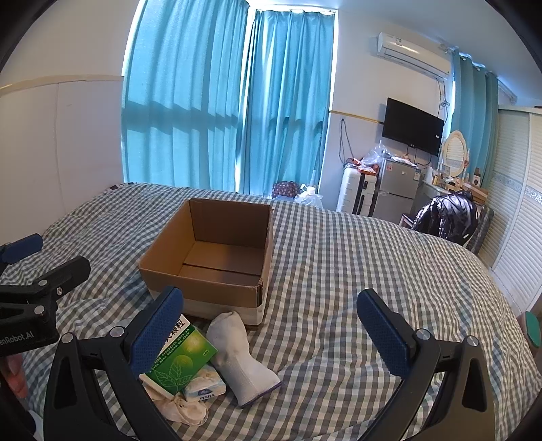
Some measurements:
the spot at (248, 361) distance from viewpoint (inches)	9
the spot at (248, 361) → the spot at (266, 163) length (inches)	90
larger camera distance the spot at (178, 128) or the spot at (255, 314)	spot at (178, 128)
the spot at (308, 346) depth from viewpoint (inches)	11
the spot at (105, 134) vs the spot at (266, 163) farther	spot at (266, 163)
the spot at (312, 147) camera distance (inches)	85
